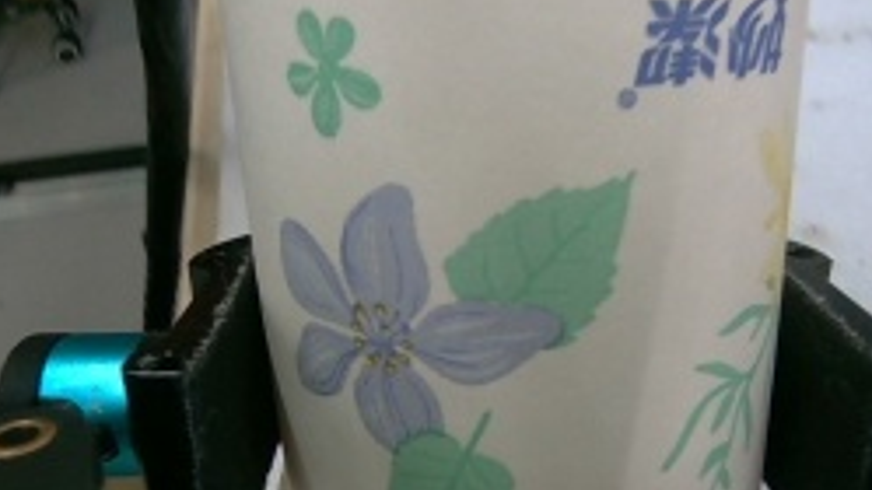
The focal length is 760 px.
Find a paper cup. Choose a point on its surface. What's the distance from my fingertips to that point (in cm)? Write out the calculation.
Where the fingertips would meet: pixel (500, 372), depth ≈ 11.2 cm
Paper cup: pixel (516, 71), depth ≈ 6.4 cm
Ahead = object depth - fingertip depth = 6.4 - 11.2 = -4.8 cm
Right of the fingertips ≈ -0.2 cm
Down from the fingertips ≈ -2.8 cm
Distance = √(ahead² + right² + down²) = √((-4.8)² + (-0.2)² + (-2.8)²) = 5.6 cm
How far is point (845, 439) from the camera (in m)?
0.082
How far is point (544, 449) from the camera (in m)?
0.077
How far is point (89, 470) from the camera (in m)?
0.066
